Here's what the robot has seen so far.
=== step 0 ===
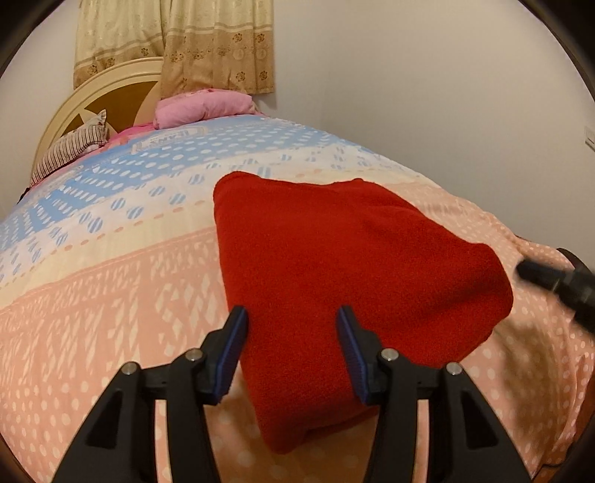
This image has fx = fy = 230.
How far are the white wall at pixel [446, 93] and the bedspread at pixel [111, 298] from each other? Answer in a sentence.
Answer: My estimate is 1484 millimetres.
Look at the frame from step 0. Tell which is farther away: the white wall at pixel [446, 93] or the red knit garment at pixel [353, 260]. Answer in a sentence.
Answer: The white wall lies farther out.
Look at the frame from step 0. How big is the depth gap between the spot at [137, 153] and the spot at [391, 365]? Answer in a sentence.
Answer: The spot at [137, 153] is 492 millimetres farther back.
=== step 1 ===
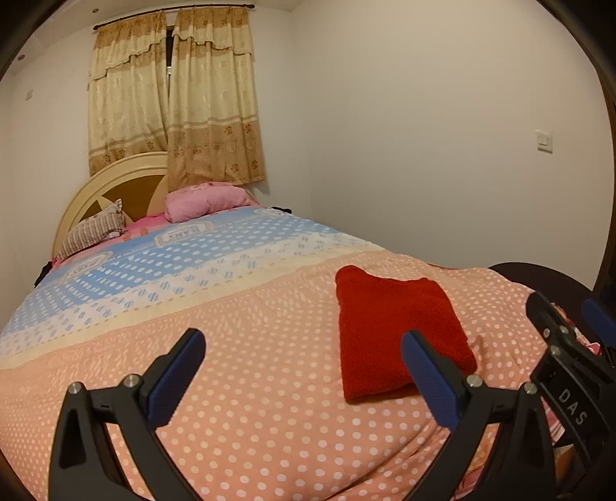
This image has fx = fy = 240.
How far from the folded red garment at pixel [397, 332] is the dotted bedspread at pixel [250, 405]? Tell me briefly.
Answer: 222 millimetres
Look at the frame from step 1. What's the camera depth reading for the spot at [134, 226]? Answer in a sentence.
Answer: The depth is 1357 millimetres.
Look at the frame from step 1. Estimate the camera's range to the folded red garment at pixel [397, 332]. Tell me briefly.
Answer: Approximately 302 millimetres.
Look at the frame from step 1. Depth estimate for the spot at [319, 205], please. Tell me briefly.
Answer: Approximately 2203 millimetres.
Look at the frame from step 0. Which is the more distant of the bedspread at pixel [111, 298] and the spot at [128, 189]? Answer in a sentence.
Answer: The spot at [128, 189] is further away.
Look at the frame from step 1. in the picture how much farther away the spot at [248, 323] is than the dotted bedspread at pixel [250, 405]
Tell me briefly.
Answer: About 165 millimetres further away.
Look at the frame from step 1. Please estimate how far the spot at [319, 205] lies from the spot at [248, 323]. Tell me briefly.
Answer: 1918 millimetres or so.
